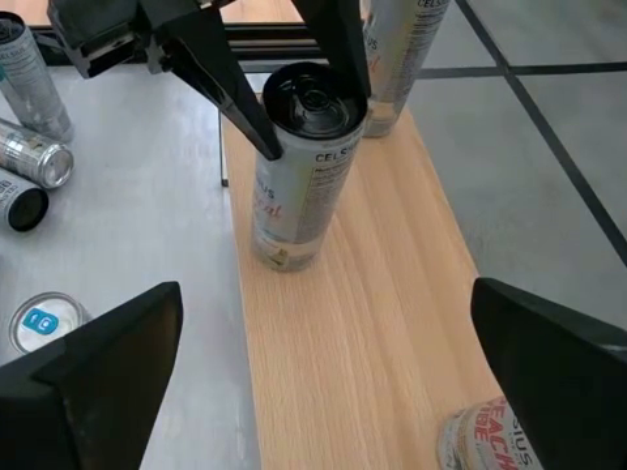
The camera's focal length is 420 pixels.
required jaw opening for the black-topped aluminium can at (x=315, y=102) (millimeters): 52
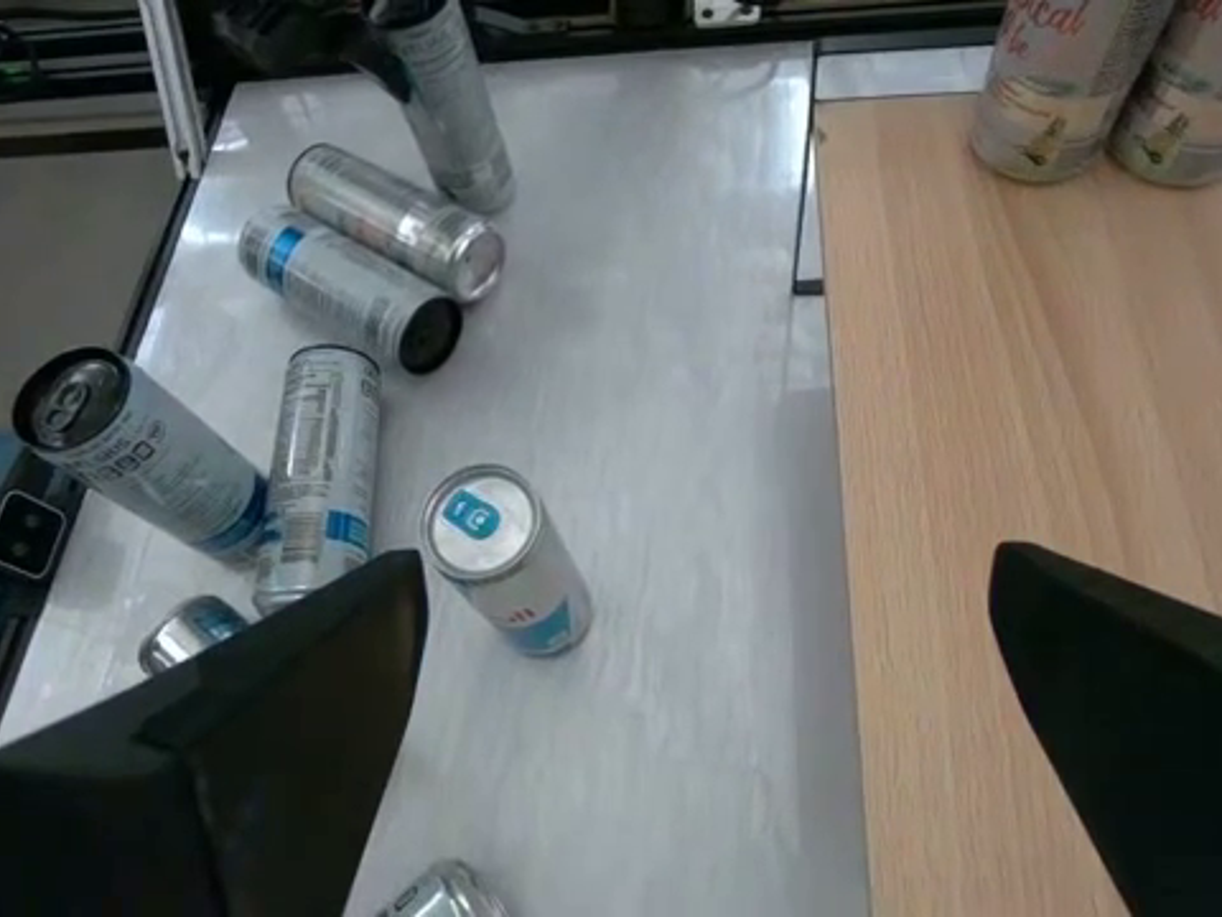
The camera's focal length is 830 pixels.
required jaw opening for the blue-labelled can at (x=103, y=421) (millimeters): 54
